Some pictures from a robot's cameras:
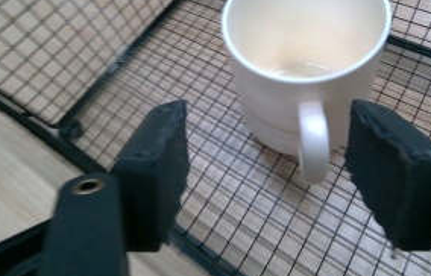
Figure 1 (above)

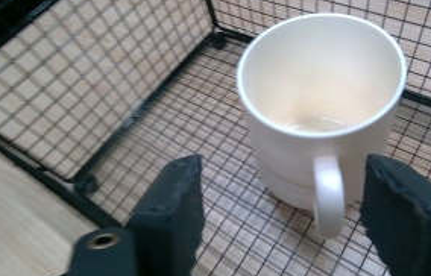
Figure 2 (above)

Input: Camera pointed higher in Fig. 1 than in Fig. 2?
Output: no
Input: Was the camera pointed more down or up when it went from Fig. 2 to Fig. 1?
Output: down
